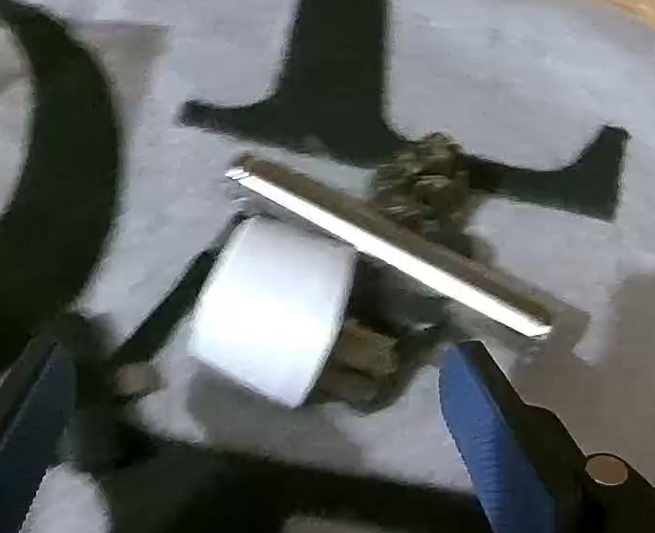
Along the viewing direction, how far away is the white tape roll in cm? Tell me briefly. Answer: The white tape roll lies at roughly 12.9 cm from the camera.
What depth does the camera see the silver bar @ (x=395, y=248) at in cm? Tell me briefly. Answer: The depth of the silver bar @ (x=395, y=248) is 15.4 cm.
